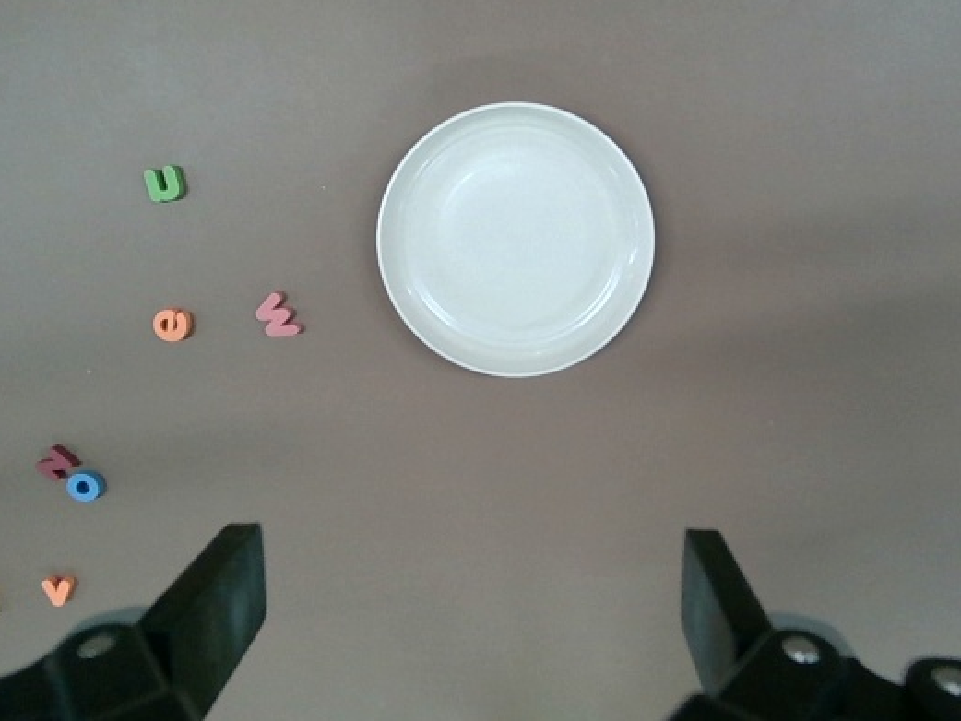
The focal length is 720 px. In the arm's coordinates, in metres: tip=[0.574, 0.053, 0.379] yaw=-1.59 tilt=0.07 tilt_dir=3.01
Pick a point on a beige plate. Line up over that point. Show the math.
Beige plate: pixel (515, 238)
Going straight down, the gripper lands at: (511, 270)
Offset right in the image: about 0.004 m
Offset up in the image: about 0.023 m
Image right, in the arm's axes = (cos(yaw), sin(yaw)) = (cos(-1.59), sin(-1.59)) = (-0.019, -1.000)
Image up, in the arm's axes = (-sin(yaw), cos(yaw)) = (1.000, -0.019)
Move = offset right * image right + offset up * image up = 0.004 * (-0.019, -1.000) + 0.023 * (1.000, -0.019) = (0.023, -0.004) m
Goal = tip + move = (0.574, 0.053) + (0.023, -0.004) = (0.597, 0.049) m
Distance to move = sqrt(0.023^2 + (-0.004)^2) = 0.023 m
Lined up before the move (within 0.02 m)? 0.023 >= 0.02, so no
